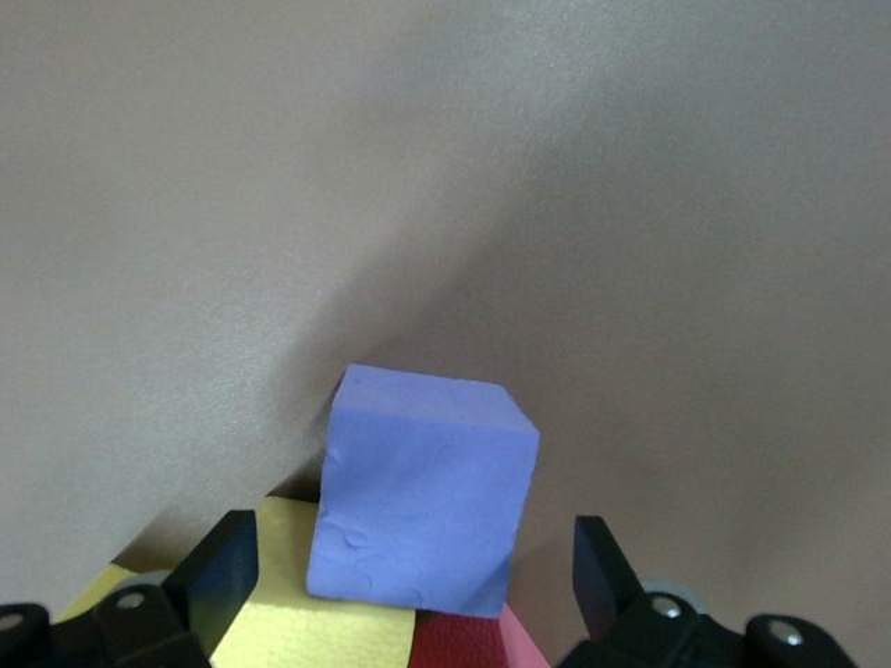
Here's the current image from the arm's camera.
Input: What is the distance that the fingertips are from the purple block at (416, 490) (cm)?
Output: 2.1
